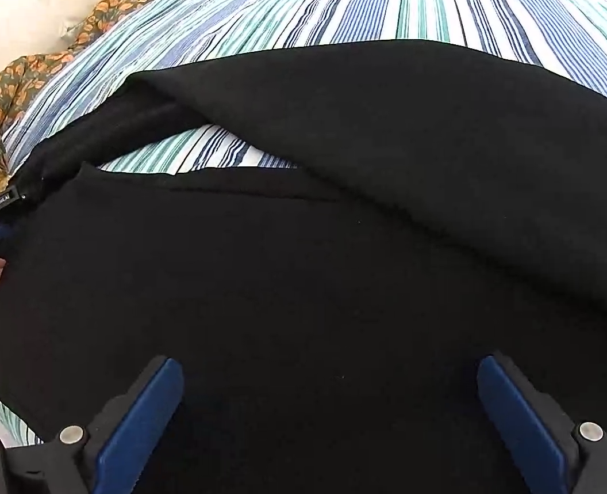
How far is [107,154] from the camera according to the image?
310 millimetres

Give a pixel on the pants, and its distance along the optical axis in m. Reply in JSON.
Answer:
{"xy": [380, 274], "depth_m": 0.136}

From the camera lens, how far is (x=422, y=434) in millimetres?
97

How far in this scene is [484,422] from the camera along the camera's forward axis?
0.093 metres

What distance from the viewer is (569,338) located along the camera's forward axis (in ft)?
0.317

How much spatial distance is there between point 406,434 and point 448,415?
0.015 meters

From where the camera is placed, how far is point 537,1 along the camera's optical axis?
241 millimetres

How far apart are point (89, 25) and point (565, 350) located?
4.277ft

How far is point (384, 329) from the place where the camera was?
0.405ft

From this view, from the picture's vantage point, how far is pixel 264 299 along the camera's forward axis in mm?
146

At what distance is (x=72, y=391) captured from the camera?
5.73 inches

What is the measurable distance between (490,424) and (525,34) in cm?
29.2

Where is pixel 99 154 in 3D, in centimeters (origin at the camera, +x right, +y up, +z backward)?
(-21.2, 9.5, -31.3)

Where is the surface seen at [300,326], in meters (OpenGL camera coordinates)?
(-0.001, -0.030, -0.134)

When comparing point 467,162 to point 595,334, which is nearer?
point 595,334

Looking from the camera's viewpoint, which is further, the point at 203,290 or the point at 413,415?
the point at 203,290

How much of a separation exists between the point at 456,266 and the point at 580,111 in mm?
114

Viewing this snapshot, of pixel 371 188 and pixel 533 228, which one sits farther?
pixel 371 188
